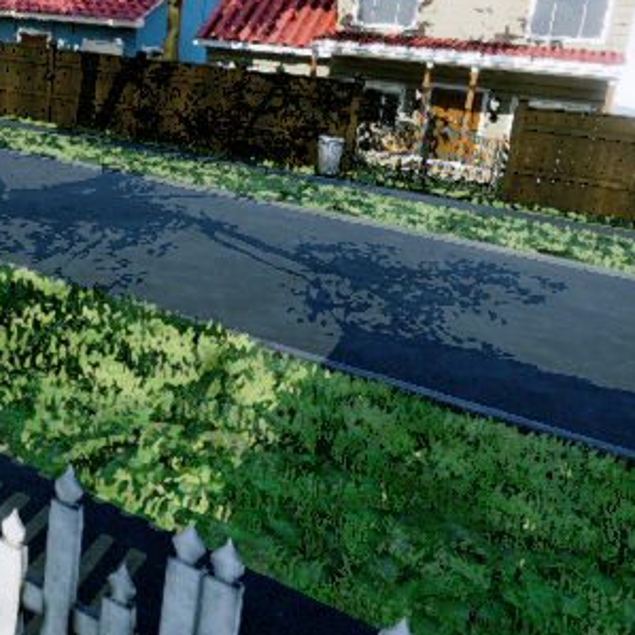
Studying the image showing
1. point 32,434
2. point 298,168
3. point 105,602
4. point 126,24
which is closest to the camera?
point 105,602

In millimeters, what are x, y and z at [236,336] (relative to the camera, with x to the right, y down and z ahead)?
(-787, 150, 6482)

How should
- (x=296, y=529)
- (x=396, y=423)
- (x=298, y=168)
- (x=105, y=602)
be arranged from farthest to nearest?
(x=298, y=168) → (x=396, y=423) → (x=296, y=529) → (x=105, y=602)

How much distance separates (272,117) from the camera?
58.9 feet

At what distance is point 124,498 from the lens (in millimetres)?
3762

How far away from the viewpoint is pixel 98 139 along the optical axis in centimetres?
1860

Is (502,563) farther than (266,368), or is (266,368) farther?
(266,368)

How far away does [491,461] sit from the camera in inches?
193

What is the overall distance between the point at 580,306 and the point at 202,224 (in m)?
5.52

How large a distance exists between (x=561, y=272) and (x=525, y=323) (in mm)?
3285

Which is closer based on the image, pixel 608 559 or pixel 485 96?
pixel 608 559

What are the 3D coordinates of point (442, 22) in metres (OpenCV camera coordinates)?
(3.65, -8.72, 19.60)

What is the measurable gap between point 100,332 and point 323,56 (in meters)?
18.0

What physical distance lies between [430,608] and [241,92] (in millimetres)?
16617

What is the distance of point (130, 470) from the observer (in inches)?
159

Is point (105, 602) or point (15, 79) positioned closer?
point (105, 602)

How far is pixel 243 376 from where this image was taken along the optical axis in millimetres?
5380

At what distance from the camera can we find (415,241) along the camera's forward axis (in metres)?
12.0

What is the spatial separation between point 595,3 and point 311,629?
64.0 feet

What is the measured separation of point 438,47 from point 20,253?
1408cm

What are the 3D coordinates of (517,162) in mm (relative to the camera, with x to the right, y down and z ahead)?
(4582, -3731, 16405)

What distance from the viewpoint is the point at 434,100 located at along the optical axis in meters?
20.3

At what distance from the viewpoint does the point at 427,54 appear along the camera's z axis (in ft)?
59.3
